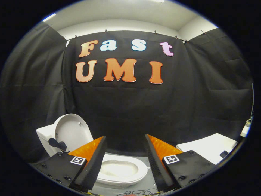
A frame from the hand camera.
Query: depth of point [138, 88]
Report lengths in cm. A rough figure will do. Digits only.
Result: 108
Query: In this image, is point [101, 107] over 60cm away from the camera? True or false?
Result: true
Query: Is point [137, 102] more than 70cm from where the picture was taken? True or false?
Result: true
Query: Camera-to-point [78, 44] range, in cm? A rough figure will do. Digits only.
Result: 107
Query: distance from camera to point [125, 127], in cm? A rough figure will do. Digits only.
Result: 110
